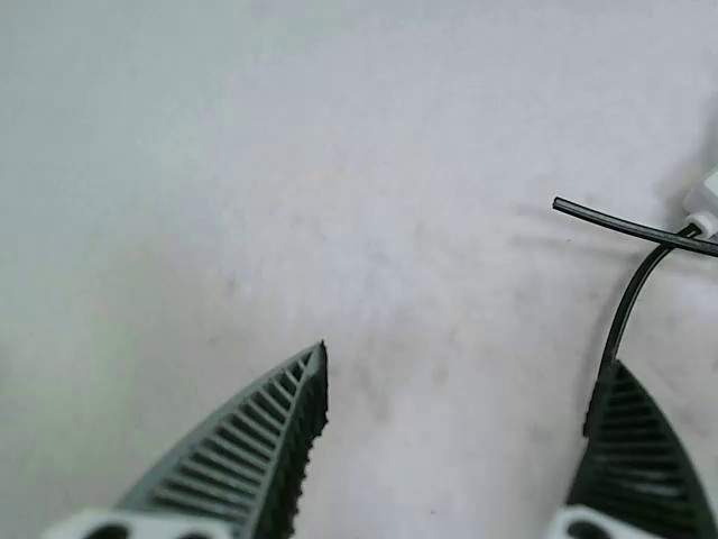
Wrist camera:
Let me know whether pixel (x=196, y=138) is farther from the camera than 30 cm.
no
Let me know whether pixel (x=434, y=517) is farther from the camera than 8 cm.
yes
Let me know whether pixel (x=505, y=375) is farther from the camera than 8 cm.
yes
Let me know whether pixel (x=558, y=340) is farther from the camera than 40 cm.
no
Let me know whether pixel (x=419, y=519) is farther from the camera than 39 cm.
no
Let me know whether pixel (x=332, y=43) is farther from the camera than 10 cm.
yes
